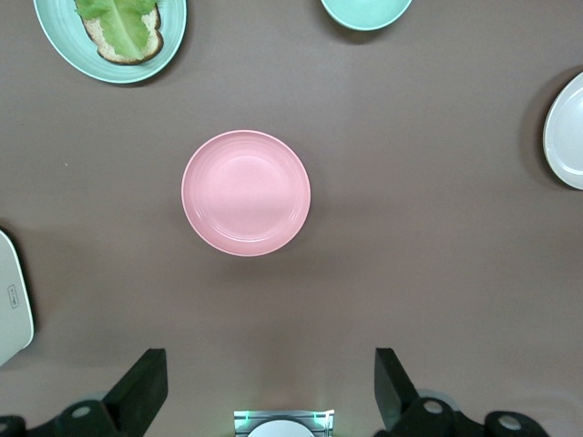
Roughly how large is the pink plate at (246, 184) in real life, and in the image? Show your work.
Physical size ~ 19.7 cm
Edges: (182, 193), (310, 193)
Size in the image = 310 - 182 = 128 px
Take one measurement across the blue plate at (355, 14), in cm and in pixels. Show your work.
Physical size ~ 9.5 cm
Edges: (330, 15), (401, 15)
Size in the image = 401 - 330 = 71 px
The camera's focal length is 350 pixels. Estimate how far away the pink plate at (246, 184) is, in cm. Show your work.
Distance from the camera = focal length * physical size / size in the image = 350 * 19.7 / 128 = 53.9 cm
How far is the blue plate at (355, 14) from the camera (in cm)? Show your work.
Distance from the camera = focal length * physical size / size in the image = 350 * 9.5 / 71 = 46.8 cm
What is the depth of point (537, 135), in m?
0.56
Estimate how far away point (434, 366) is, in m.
0.67
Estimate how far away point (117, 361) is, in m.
0.64
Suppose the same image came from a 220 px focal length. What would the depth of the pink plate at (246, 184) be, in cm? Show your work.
Distance from the camera = focal length * physical size / size in the image = 220 * 19.7 / 128 = 33.9 cm
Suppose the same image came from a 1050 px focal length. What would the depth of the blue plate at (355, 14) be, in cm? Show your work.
Distance from the camera = focal length * physical size / size in the image = 1050 * 9.5 / 71 = 140.5 cm
